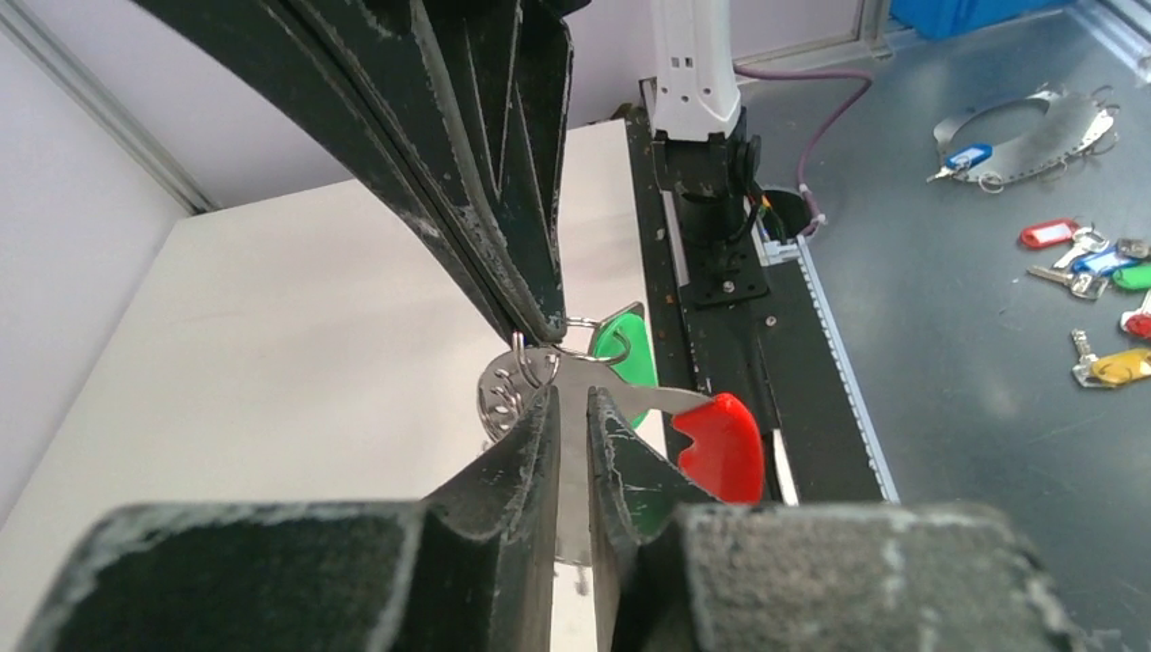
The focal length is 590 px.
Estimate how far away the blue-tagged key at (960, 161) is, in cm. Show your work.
Actual size: about 6.5 cm
Edges: (930, 177), (989, 147)
Size in pixels = sqrt((989 - 930)^2 + (177 - 147)^2) = 66 px
Distance from the camera = focal length * actual size / size in pixels = 590 * 6.5 / 66 = 58.1 cm
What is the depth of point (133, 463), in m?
0.622
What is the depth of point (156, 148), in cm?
85.5
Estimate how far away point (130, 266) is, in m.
0.814
